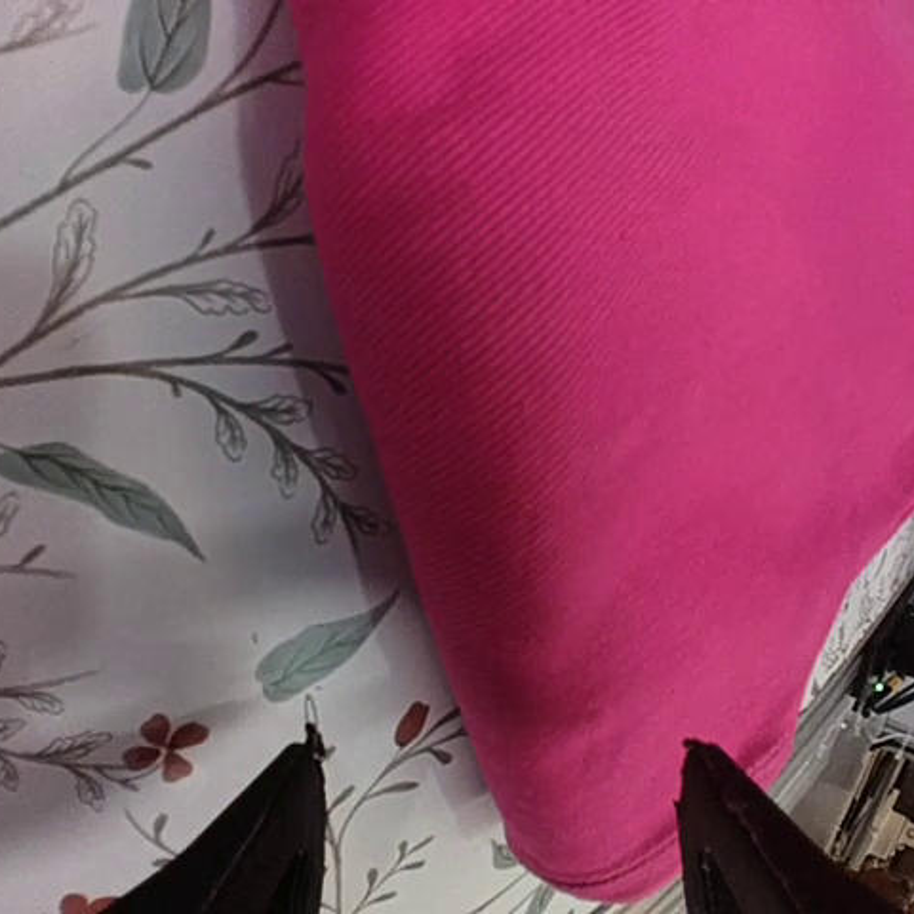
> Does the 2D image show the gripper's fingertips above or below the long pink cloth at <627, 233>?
The gripper's fingertips appear below the long pink cloth at <627, 233> in the 2D image.
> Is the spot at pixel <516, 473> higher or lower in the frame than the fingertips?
In the frame, the spot at pixel <516, 473> appears higher than the fingertips.
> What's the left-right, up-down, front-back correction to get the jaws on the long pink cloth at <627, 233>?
You'd move 0.017 meters right, 0.077 meters up and 0.028 meters forward.
